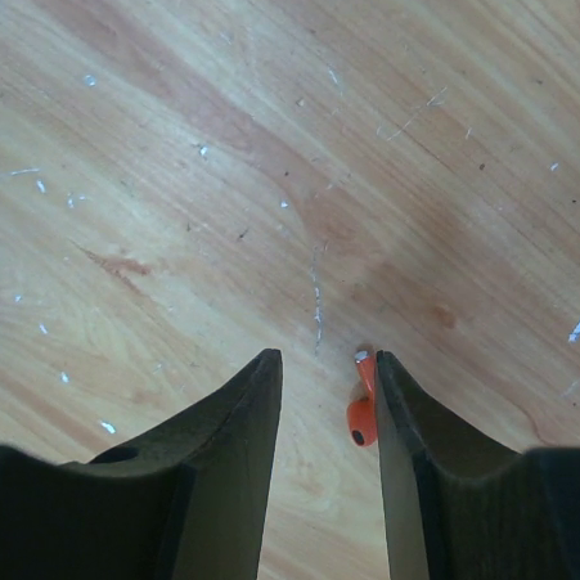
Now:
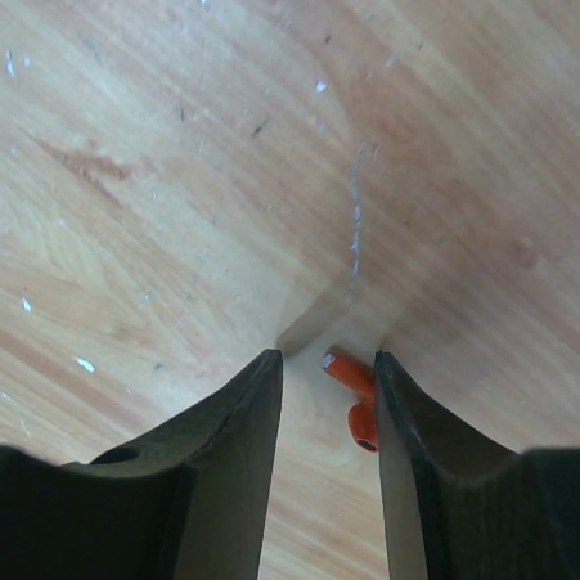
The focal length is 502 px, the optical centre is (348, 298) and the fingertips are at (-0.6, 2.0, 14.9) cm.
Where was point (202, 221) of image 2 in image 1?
[202, 304]
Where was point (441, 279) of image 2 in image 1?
[386, 340]
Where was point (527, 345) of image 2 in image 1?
[462, 391]
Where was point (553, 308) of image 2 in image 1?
[476, 359]
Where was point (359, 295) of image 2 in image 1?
[324, 356]
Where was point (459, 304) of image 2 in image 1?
[402, 359]
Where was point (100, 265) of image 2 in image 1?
[124, 342]
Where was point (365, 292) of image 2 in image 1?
[329, 354]
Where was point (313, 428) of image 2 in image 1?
[296, 476]
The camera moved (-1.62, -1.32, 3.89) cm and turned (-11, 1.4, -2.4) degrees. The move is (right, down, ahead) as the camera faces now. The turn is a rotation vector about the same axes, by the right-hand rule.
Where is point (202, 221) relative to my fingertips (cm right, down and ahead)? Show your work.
Match in image 1: (202, 304)
Lens distortion: small
Without the rotation = (202, 304) rotated by (11, -1.4, 2.4) degrees = (188, 200)
Shift in y = 200 − 221 = -21 px
Pixels from centre = 200 − 298 = -98 px
Depth = (focal length × move down − pixels from centre × move ahead) ÷ shift = (502 × (-1.32) − (-98) × 3.89) ÷ (-21) = (-662.64 − (-381.22)) ÷ (-21) = -281.42 ÷ (-21) = 13.4 cm
Right of the camera = (x − centre x) × depth ÷ focal length = (202 − 348) × 13.4 ÷ 502 = -3.9 cm
Down from the camera = (y − centre y) × depth ÷ focal length = (221 − 298) × 13.4 ÷ 502 = -2.1 cm
Offset = (right, down, depth) − fingertips = (-3.9, -2.1, 13.4) − (-0.6, 2.0, 14.9) = (-3.3, -4.1, -1.5) cm
If I closed now, would that point be between the fingertips? no
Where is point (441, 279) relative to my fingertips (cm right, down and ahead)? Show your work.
Match in image 1: (386, 340)
Lens distortion: small
Without the rotation = (386, 340) rotated by (11, -1.4, 2.4) degrees = (374, 245)
Shift in x = 374 − 441 = -67 px
Pixels from centre = 374 − 348 = 26 px
Depth = (focal length × move right − pixels from centre × move ahead) ÷ shift = (502 × (-1.62) − 26 × 3.89) ÷ (-67) = (-813.24 − 101.14) ÷ (-67) = -914.38 ÷ (-67) = 13.6 cm
Right of the camera = (x − centre x) × depth ÷ focal length = (441 − 348) × 13.6 ÷ 502 = 2.5 cm
Down from the camera = (y − centre y) × depth ÷ focal length = (279 − 298) × 13.6 ÷ 502 = -0.5 cm
Offset = (right, down, depth) − fingertips = (2.5, -0.5, 13.6) − (-0.6, 2.0, 14.9) = (3.1, -2.5, -1.3) cm
If I closed now, would that point be between the fingertips? no
